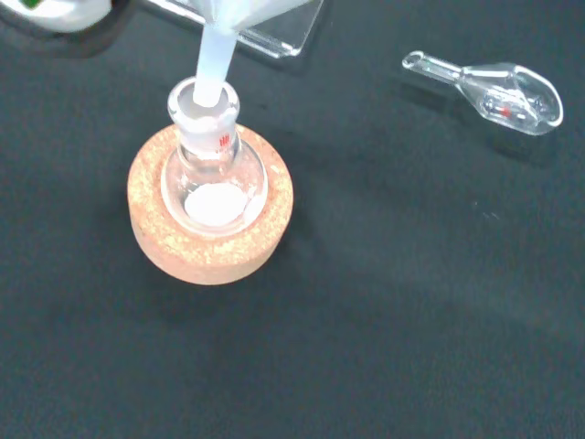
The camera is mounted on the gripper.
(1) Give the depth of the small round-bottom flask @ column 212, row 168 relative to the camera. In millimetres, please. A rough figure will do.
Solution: 245mm from the camera.
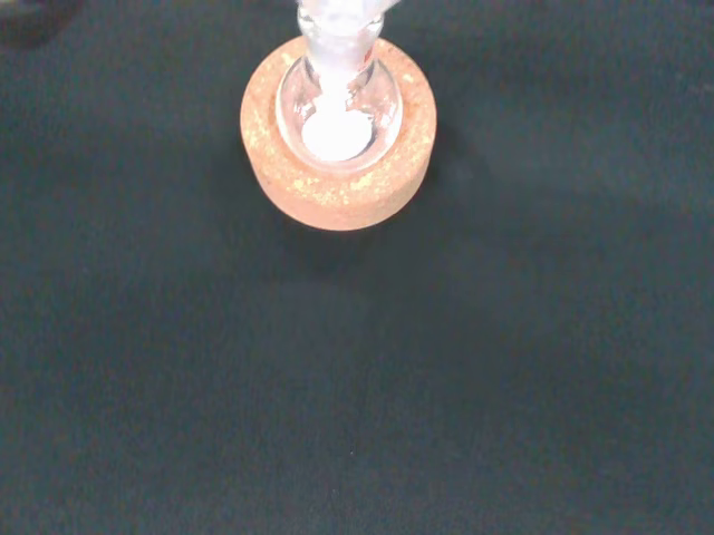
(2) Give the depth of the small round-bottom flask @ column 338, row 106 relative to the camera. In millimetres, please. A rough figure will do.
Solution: 257mm from the camera.
